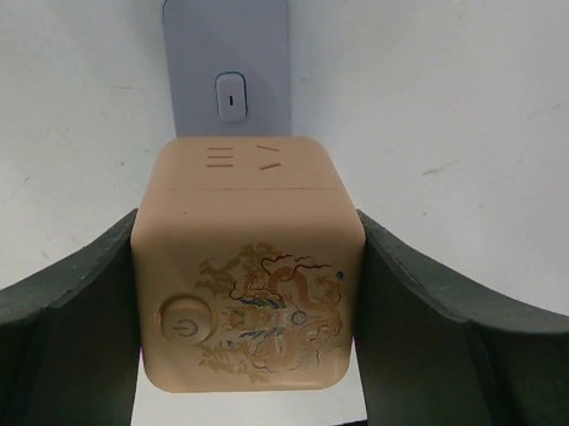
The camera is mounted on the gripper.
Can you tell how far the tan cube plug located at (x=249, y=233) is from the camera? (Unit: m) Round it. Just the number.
0.11
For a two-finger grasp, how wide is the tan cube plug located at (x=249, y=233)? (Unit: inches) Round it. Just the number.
2
